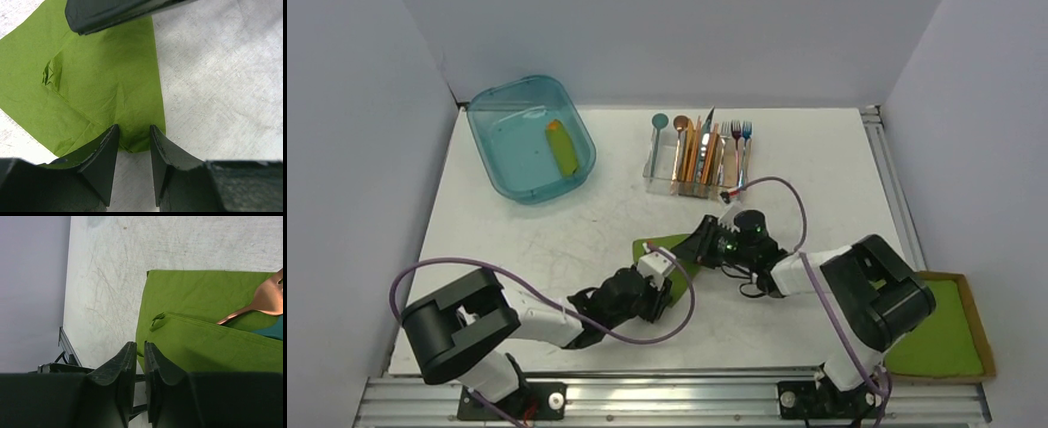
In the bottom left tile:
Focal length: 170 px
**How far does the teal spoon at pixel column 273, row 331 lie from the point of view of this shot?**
11.5cm

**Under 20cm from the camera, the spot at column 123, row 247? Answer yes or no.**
no

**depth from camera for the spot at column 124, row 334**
28.6cm

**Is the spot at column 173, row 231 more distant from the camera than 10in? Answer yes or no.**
no

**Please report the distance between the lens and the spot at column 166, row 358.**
10.1cm

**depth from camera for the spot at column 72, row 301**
55.4cm

